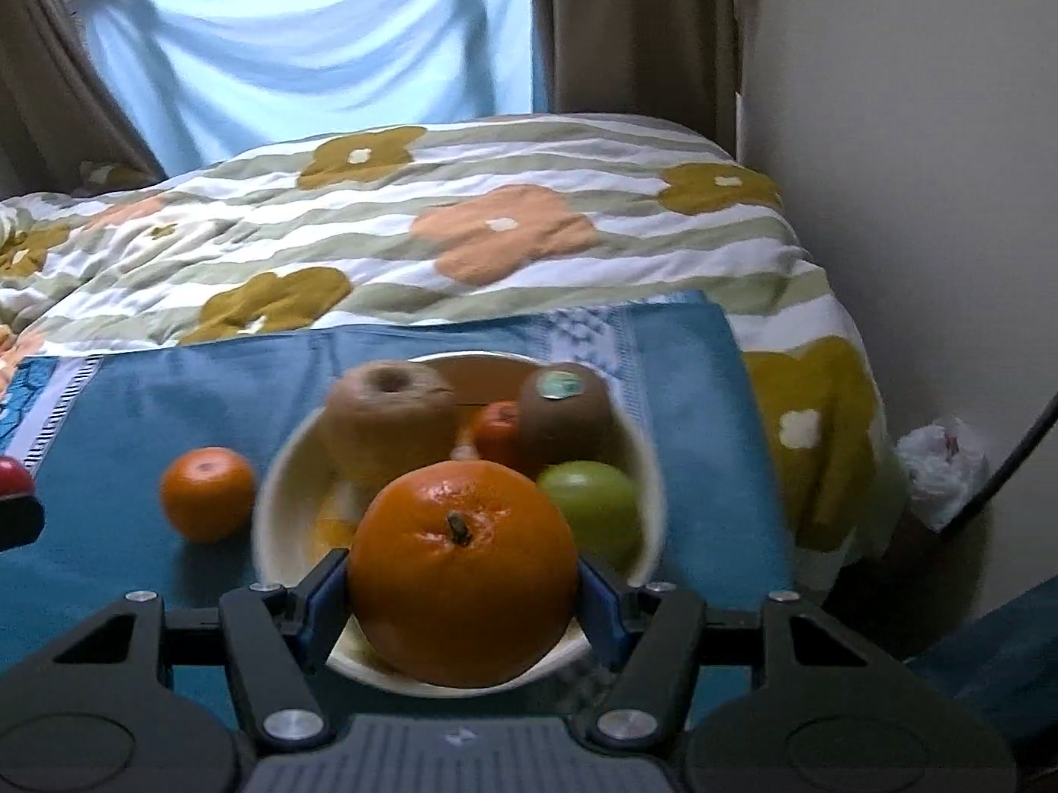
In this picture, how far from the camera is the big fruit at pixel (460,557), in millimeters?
110 millimetres
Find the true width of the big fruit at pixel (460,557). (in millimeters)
49 millimetres
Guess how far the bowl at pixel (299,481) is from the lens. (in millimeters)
314 millimetres
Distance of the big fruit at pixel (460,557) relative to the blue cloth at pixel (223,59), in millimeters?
1796 millimetres
